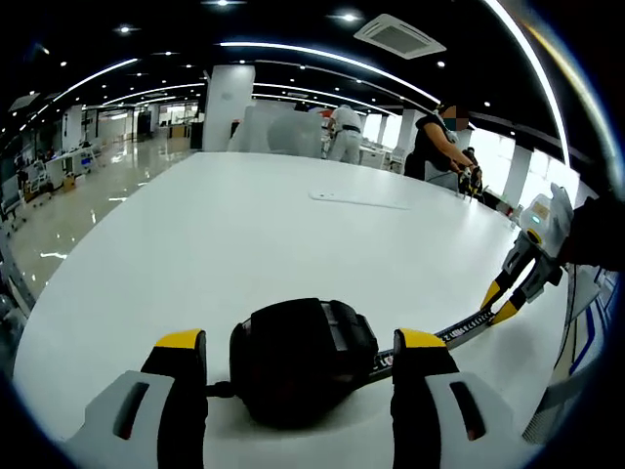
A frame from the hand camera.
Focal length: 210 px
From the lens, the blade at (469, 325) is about 18.7 cm away.
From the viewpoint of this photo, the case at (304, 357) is 7.9 cm away.
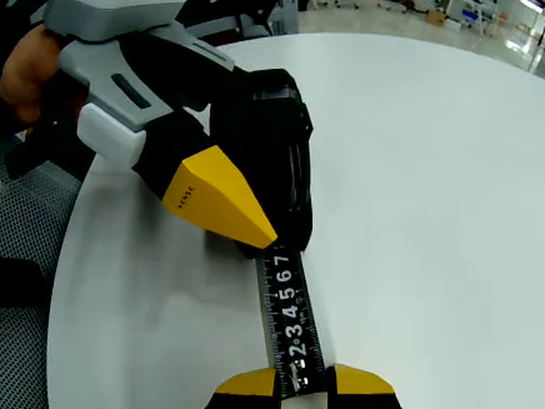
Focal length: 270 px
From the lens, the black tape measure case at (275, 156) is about 10.9 cm away.
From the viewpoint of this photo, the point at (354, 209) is 16.8 cm away.
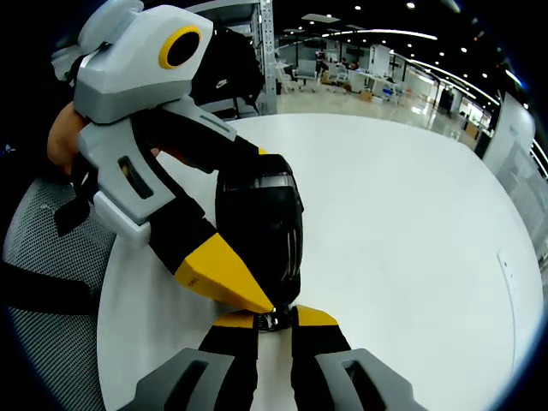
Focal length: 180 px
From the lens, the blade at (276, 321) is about 10.8 cm away.
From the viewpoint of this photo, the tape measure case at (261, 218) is 7.8 cm away.
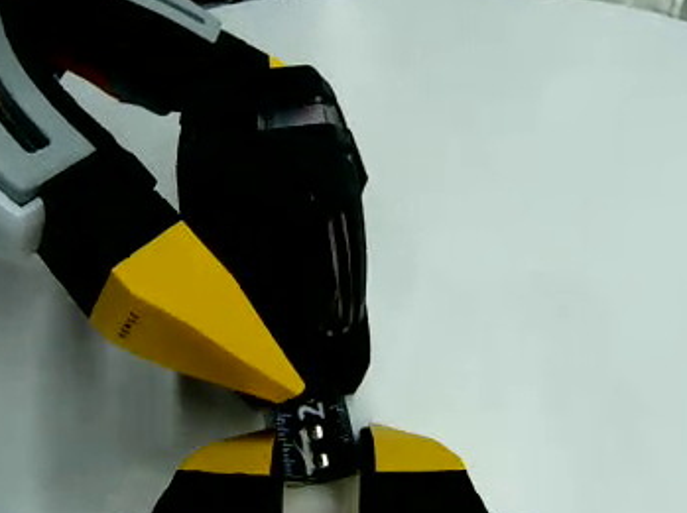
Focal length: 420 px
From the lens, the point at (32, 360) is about 14.5 cm away.
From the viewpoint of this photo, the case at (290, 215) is 8.2 cm away.
